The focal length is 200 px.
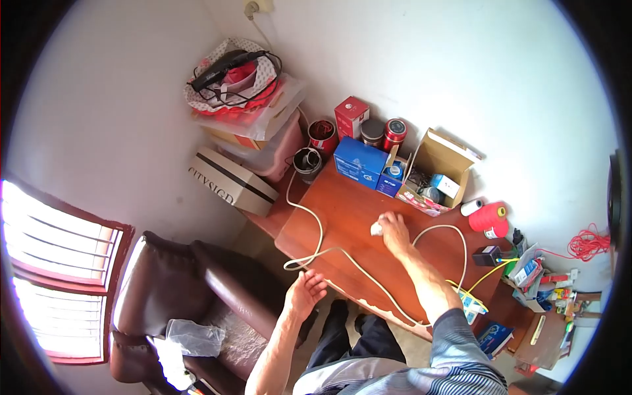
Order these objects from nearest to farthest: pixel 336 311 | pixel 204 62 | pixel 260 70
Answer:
1. pixel 260 70
2. pixel 204 62
3. pixel 336 311

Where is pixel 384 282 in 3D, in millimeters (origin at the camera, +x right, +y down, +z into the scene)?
(231, 274, 599)

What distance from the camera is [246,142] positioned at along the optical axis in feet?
2.042

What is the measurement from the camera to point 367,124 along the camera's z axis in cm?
56.5

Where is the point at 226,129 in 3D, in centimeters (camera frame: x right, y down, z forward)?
(-26.5, -21.0, 54.6)

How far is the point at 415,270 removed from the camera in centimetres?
42.9

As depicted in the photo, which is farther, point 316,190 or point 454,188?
point 316,190

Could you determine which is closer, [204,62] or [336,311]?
[204,62]

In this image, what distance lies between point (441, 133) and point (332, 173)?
0.428 meters

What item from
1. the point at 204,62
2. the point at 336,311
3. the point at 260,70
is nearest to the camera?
the point at 260,70

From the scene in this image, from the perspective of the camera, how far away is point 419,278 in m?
0.408

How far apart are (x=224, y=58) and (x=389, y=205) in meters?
0.773

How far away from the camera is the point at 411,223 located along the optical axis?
2.132ft

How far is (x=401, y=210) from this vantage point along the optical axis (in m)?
0.674

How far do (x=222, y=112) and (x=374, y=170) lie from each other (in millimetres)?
511

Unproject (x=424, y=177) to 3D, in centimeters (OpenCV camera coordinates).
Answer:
(39.2, -7.9, 64.1)

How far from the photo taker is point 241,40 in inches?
20.61

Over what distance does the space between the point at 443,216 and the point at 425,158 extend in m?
0.229

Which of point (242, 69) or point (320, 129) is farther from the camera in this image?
point (320, 129)

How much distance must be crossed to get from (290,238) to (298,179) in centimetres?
27.6

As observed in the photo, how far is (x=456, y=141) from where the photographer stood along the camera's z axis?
404mm

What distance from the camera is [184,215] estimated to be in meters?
0.869

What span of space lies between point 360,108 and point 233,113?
1.260 feet
